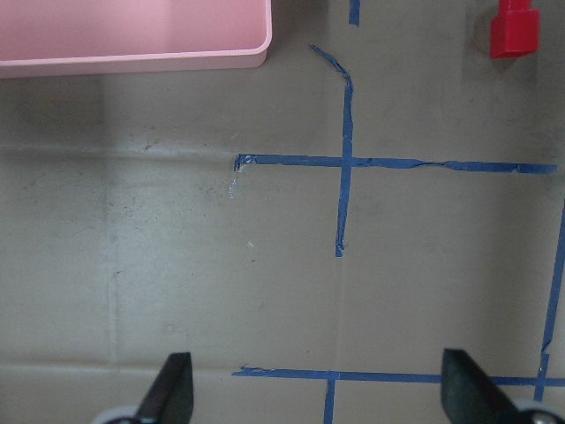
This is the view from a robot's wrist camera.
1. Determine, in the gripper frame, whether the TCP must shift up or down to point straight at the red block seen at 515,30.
up
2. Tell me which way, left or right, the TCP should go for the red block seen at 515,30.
right
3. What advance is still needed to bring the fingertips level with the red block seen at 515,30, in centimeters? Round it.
24 centimeters
